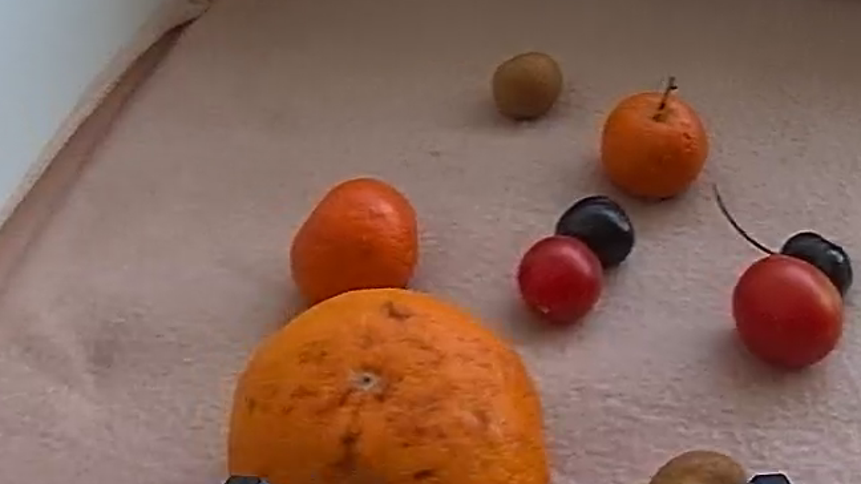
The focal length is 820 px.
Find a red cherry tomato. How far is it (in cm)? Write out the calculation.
Location: (785, 307)
Endpoints: (744, 270), (827, 353)
Size in the image = √((827 − 744)² + (353 − 270)²) = 117 px
True size ≈ 3.4 cm
Distance from the camera = focal length × true size ÷ size in the image = 820 × 3.4 ÷ 117 = 23.8 cm
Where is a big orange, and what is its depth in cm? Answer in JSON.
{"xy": [393, 422], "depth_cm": 16.1}
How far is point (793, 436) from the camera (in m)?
0.213
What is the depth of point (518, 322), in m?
0.242
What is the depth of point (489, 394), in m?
0.171
